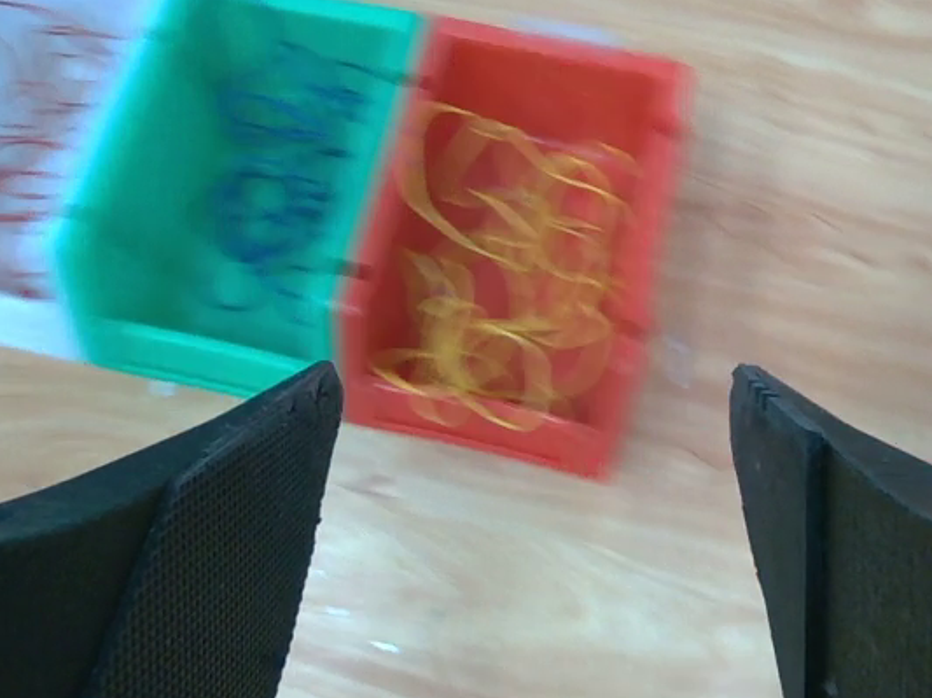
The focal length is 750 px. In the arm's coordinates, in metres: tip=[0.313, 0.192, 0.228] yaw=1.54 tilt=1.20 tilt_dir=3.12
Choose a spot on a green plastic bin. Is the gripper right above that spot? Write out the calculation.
Green plastic bin: at (231, 177)
Spot straight below the gripper: (562, 471)
Offset right in the image: about -0.176 m
Offset up in the image: about 0.152 m
Image right, in the arm's axes = (cos(yaw), sin(yaw)) = (cos(1.54), sin(1.54)) = (0.031, 1.000)
Image up, in the arm's axes = (-sin(yaw), cos(yaw)) = (-1.000, 0.031)
Move = offset right * image right + offset up * image up = -0.176 * (0.031, 1.000) + 0.152 * (-1.000, 0.031) = (-0.157, -0.171) m
Goal = tip + move = (0.313, 0.192) + (-0.157, -0.171) = (0.156, 0.021) m
Distance to move = sqrt((-0.157)^2 + (-0.171)^2) = 0.232 m
Lined up (within 0.02 m)? 0.232 >= 0.02, so no
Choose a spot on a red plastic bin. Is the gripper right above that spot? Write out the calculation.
Red plastic bin: at (581, 93)
Spot straight below the gripper: (562, 471)
Offset right in the image: about 0.009 m
Offset up in the image: about 0.168 m
Image right, in the arm's axes = (cos(yaw), sin(yaw)) = (cos(1.54), sin(1.54)) = (0.031, 1.000)
Image up, in the arm's axes = (-sin(yaw), cos(yaw)) = (-1.000, 0.031)
Move = offset right * image right + offset up * image up = 0.009 * (0.031, 1.000) + 0.168 * (-1.000, 0.031) = (-0.168, 0.014) m
Goal = tip + move = (0.313, 0.192) + (-0.168, 0.014) = (0.145, 0.206) m
Distance to move = sqrt((-0.168)^2 + 0.014^2) = 0.169 m
Lined up (within 0.02 m)? 0.169 >= 0.02, so no
